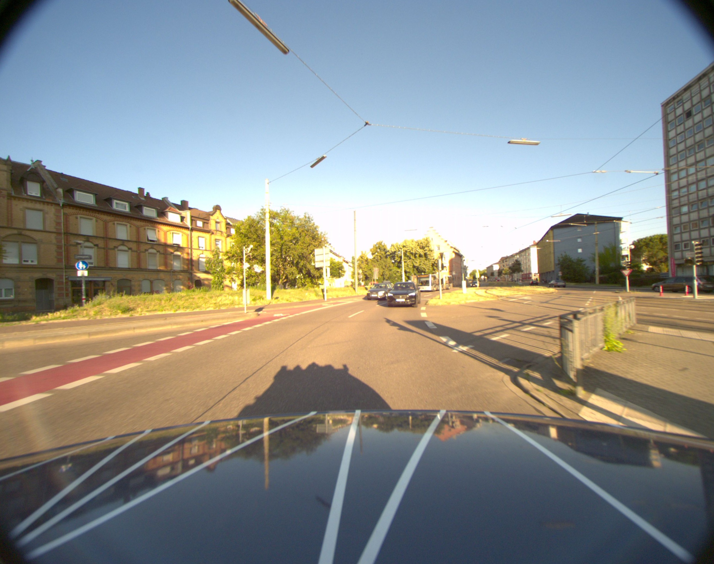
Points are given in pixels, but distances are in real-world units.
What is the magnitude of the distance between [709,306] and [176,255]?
50727 mm

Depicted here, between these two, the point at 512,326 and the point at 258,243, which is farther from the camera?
the point at 258,243

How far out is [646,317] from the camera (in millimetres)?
10547

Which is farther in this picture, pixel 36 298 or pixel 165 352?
pixel 36 298

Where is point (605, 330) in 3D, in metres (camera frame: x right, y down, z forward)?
(5.28, 0.96, 5.35)

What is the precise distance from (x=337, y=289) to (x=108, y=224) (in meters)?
28.0

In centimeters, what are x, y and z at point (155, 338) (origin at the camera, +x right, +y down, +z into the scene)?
(-661, 174, 818)

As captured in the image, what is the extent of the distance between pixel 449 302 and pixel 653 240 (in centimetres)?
7272

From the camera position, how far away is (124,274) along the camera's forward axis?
30714mm

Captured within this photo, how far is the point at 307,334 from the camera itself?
8.42 metres

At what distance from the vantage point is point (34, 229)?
2481 centimetres

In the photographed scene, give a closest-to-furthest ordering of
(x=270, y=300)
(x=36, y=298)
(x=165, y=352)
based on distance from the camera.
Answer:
(x=165, y=352) < (x=270, y=300) < (x=36, y=298)

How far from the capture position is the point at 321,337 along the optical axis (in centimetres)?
790

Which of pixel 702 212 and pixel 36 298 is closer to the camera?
pixel 36 298

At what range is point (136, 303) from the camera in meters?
13.8

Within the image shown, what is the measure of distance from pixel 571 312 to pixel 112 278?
43.5 metres

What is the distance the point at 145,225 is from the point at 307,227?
21271 millimetres

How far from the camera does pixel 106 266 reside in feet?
95.9

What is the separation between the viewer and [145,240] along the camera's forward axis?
108 ft

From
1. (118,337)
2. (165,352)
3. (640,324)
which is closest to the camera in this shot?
(165,352)

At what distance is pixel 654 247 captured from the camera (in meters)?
56.2

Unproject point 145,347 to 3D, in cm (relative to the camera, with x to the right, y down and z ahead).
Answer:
(-591, 175, 697)

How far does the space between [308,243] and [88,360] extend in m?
27.2
